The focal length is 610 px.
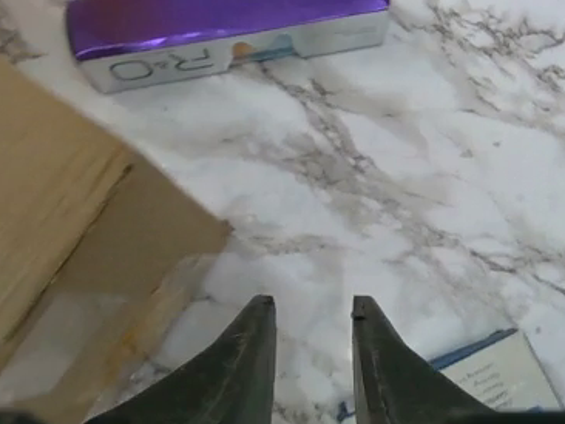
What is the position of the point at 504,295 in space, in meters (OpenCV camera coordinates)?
(0.136, 0.051, 0.360)

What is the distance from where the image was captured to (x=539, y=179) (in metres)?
0.374

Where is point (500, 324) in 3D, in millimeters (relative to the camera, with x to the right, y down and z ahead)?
(133, 69, 356)

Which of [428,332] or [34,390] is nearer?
[34,390]

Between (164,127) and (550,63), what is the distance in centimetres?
25.7

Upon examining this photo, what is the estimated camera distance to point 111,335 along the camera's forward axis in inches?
10.94

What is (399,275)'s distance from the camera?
367 millimetres

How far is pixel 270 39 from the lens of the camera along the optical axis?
370 mm

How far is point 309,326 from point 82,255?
0.618 ft

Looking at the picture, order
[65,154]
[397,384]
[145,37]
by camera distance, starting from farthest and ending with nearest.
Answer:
[145,37] > [65,154] > [397,384]

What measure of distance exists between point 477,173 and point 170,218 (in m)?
0.207

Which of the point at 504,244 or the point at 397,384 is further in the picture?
the point at 504,244

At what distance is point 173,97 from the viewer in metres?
0.402

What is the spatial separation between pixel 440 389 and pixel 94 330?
0.195 metres

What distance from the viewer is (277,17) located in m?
0.354

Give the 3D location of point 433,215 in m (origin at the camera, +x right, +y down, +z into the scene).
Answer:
(0.095, 0.002, 0.374)

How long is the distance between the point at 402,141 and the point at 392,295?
9.9 cm

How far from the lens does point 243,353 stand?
105 millimetres

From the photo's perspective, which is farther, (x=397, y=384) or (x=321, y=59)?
(x=321, y=59)

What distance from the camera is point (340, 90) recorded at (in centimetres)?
39.6

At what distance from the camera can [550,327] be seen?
35.4 cm

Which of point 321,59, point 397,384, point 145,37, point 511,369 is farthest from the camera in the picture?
point 321,59

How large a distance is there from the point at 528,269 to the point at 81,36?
29.9 cm
